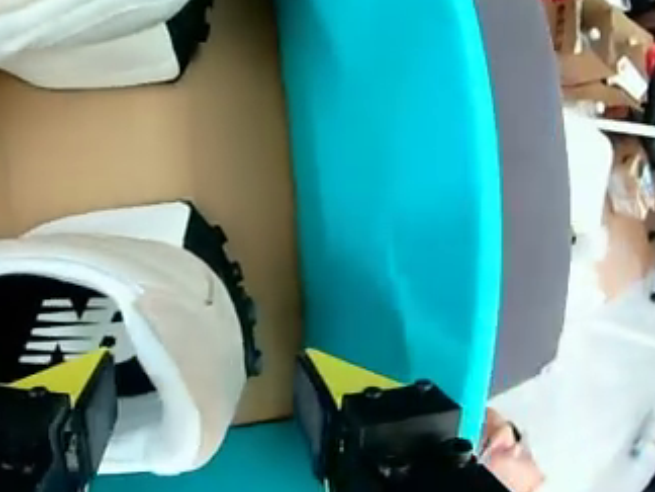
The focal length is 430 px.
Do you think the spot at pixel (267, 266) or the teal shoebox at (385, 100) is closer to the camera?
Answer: The teal shoebox at (385, 100).
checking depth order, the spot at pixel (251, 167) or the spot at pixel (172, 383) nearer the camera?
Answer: The spot at pixel (172, 383) is closer.
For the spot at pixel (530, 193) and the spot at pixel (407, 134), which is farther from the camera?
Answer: The spot at pixel (530, 193), I'd say.
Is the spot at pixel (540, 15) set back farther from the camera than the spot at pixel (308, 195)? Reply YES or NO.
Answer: YES
